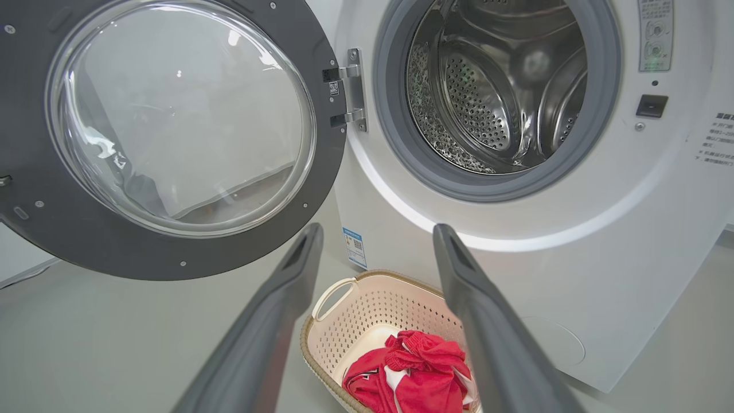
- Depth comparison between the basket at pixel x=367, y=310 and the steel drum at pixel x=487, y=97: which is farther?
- The steel drum.
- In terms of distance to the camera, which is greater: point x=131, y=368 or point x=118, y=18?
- Point x=131, y=368.
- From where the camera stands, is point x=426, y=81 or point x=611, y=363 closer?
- Point x=611, y=363.
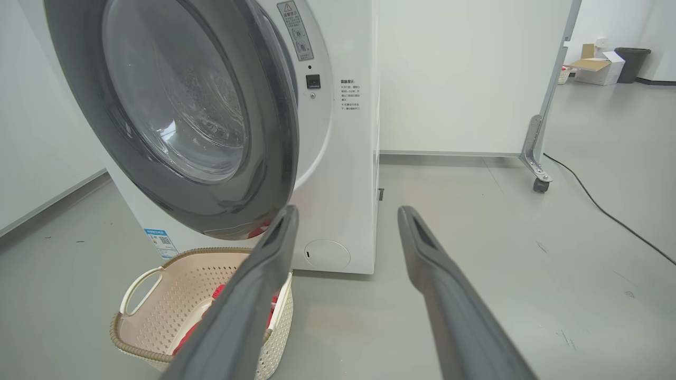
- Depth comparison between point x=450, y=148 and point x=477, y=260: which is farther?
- Point x=450, y=148.
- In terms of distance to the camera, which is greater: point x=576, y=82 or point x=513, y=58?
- Point x=576, y=82.
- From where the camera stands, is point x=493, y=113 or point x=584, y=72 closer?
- Point x=493, y=113.
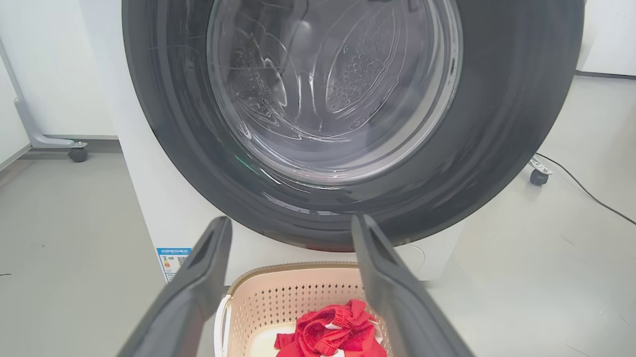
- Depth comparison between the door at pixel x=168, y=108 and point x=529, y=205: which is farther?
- Point x=529, y=205.
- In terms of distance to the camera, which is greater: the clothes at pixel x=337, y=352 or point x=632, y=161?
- Point x=632, y=161.
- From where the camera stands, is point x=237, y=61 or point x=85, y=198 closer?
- Point x=237, y=61.
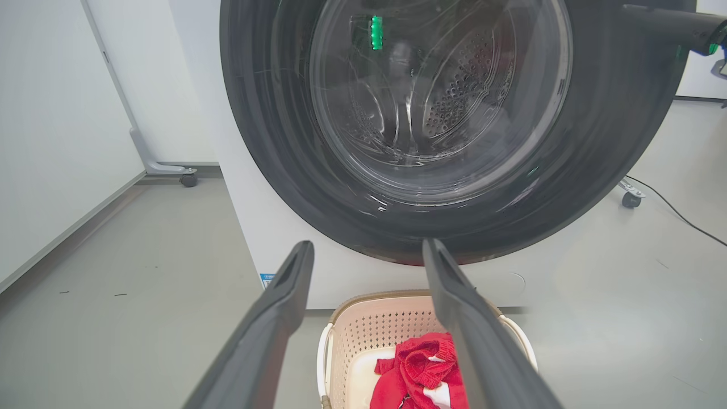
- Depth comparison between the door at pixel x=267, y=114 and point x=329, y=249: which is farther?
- Point x=329, y=249.
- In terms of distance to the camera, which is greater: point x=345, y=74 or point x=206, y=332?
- Point x=206, y=332.
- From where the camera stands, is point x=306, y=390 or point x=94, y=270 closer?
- Point x=306, y=390.
